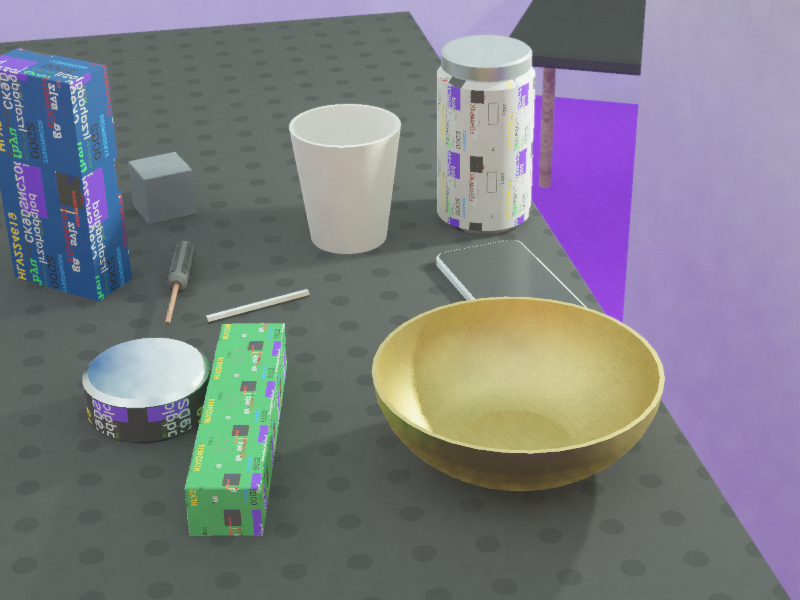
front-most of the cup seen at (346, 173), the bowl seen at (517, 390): The bowl
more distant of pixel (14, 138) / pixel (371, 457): Pixel (14, 138)
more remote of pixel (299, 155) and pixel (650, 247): Pixel (650, 247)
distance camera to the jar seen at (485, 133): 1154 mm
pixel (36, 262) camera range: 1128 mm
